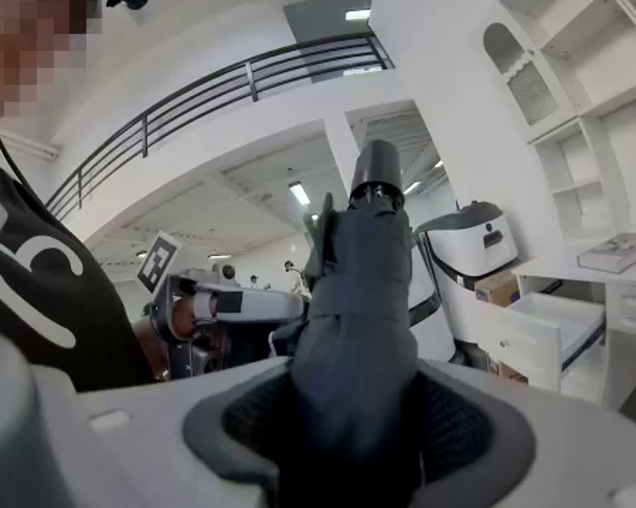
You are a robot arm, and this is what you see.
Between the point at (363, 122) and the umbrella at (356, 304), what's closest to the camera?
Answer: umbrella at (356, 304)
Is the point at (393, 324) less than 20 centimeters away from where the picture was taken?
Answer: Yes
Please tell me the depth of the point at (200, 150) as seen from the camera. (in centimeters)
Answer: 202.3
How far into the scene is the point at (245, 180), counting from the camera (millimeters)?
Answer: 3274
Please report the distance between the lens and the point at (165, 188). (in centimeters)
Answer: 218.8
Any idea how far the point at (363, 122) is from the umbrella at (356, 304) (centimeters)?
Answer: 288.3
